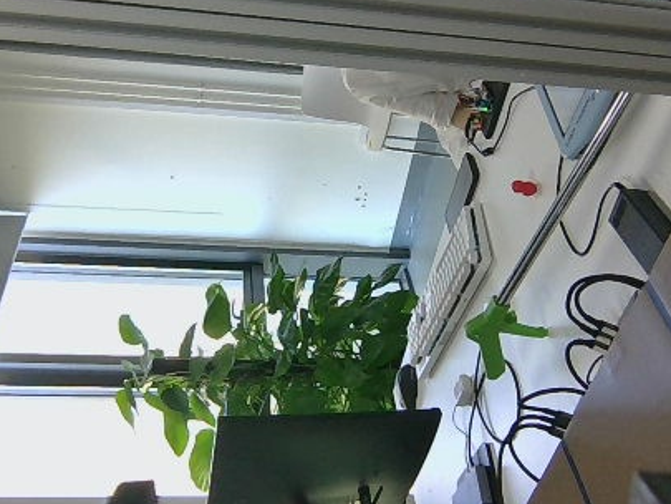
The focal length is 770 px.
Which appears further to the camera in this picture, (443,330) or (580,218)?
(443,330)

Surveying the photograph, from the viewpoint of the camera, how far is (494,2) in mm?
494

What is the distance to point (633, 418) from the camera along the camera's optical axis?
73.9 cm

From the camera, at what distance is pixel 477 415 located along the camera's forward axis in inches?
51.63

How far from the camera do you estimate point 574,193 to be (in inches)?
34.70

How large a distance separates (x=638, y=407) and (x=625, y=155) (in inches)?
12.02

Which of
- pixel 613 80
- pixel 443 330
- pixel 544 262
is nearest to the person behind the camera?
pixel 613 80

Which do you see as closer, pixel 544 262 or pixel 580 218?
pixel 580 218

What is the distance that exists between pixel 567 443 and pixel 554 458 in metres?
0.035

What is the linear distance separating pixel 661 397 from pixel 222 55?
49.2 cm

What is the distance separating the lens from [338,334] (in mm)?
3079

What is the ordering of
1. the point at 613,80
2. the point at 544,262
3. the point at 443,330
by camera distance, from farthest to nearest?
1. the point at 443,330
2. the point at 544,262
3. the point at 613,80

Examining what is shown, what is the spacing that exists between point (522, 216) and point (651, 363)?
474 millimetres

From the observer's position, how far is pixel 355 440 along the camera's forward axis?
1110 mm

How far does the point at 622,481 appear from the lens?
75.7cm

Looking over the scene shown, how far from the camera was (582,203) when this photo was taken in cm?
98.1

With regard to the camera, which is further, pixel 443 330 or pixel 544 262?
pixel 443 330

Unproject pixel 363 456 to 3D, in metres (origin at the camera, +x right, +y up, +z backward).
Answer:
(0.041, -0.298, -1.139)

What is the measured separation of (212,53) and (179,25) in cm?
2.8

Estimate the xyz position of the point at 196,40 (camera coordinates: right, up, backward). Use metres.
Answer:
(-0.090, 0.137, -0.489)

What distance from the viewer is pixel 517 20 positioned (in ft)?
1.654

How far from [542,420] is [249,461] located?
0.415m

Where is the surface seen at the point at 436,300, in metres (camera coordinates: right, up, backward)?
(0.190, -0.091, -1.450)
